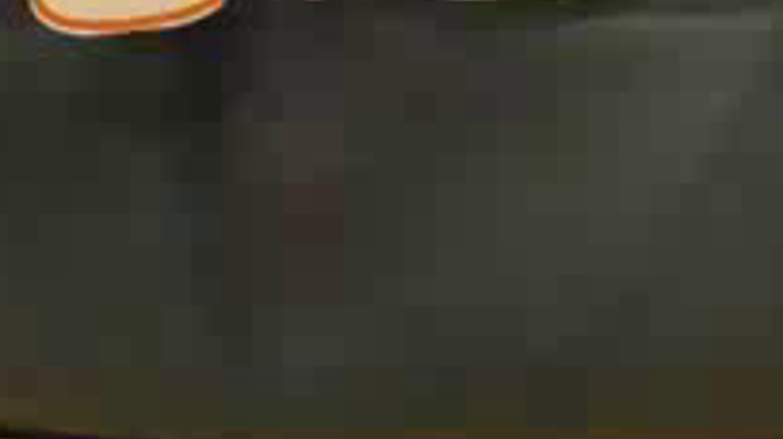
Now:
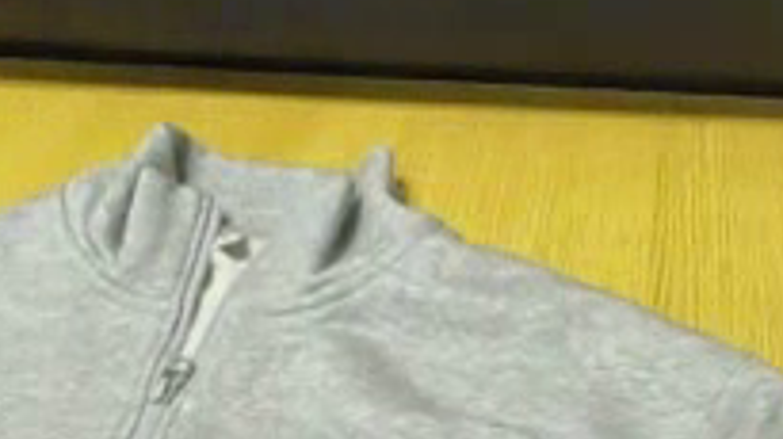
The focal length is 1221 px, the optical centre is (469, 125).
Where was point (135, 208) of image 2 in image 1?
out of view
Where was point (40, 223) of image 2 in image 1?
out of view
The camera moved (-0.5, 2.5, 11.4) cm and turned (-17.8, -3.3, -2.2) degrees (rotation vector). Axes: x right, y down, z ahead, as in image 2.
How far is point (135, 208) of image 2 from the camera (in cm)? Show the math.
In image 1: out of view, so can't triangulate
Depth ~ 54.2 cm
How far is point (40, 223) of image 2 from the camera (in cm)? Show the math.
In image 1: out of view, so can't triangulate
Depth ~ 53.5 cm
